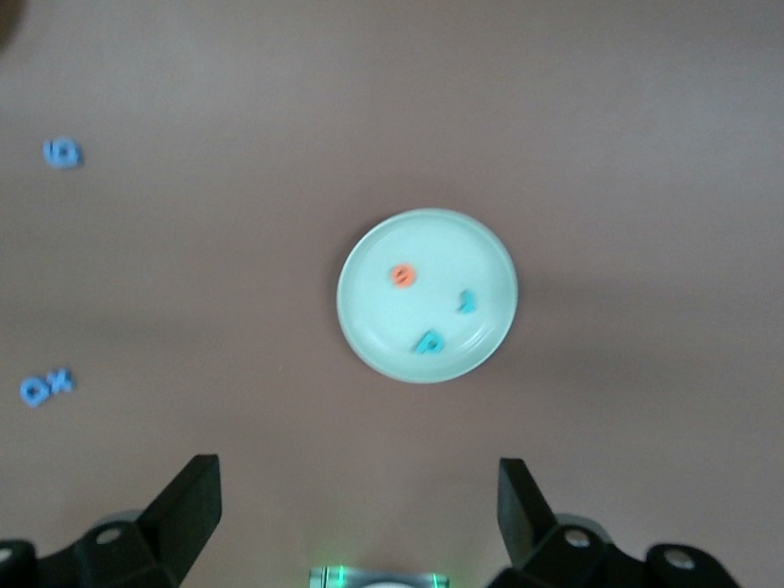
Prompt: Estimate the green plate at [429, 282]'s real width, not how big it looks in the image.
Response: Roughly 20.2 cm

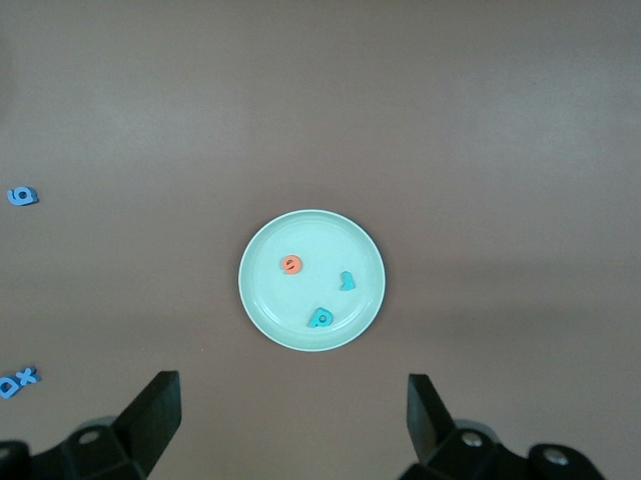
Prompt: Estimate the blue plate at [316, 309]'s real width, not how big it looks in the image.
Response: Roughly 19.8 cm

